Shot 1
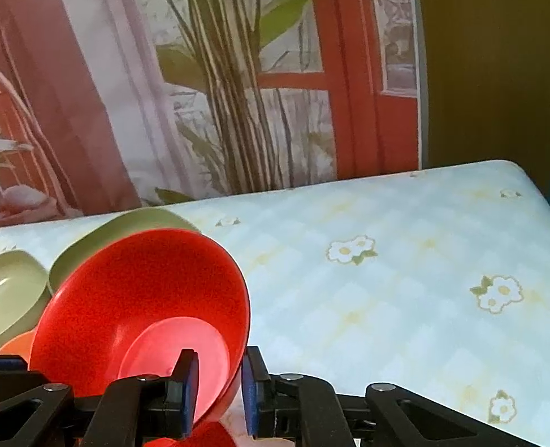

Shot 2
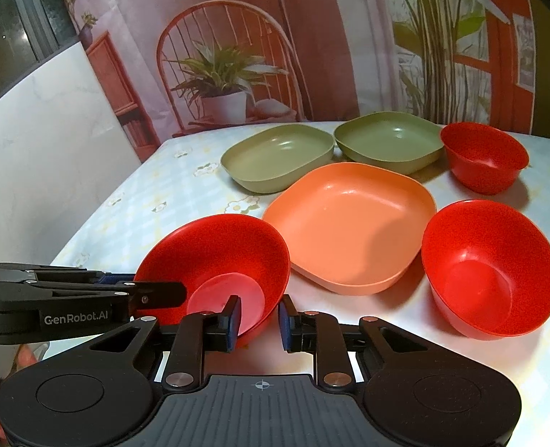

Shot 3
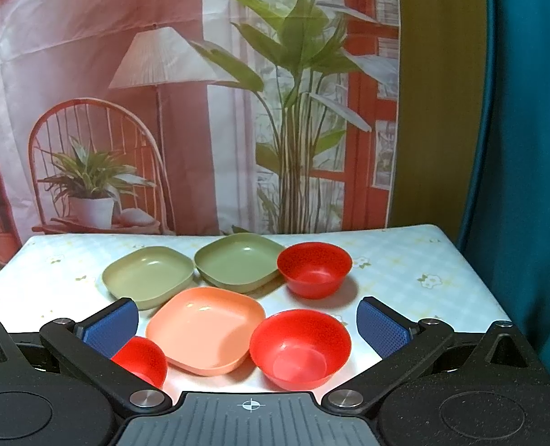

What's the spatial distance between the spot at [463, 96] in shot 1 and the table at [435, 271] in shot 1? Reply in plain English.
They're about 248 mm apart.
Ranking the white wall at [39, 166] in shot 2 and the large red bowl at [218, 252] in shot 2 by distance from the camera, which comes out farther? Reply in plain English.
the white wall
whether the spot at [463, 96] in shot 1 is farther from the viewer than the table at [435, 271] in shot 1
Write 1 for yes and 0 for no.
1
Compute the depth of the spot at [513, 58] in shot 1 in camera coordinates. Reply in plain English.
Approximately 445 mm.
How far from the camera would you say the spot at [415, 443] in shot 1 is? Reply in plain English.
Looks like 65 mm.
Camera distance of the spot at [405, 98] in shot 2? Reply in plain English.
About 450 mm.
